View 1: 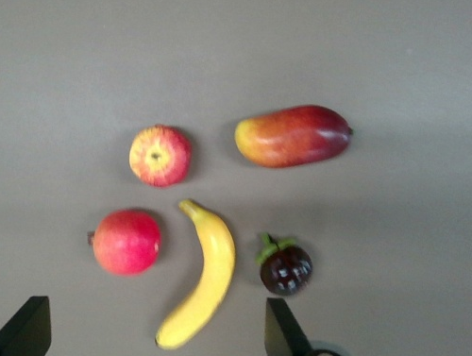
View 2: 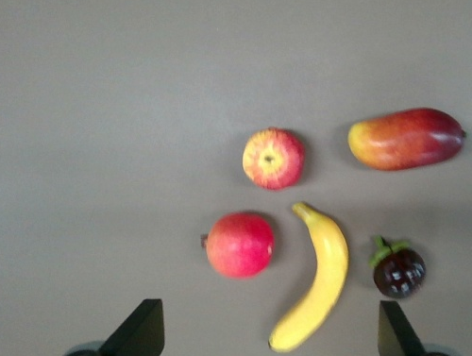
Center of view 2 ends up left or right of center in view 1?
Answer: left
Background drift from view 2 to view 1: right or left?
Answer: left
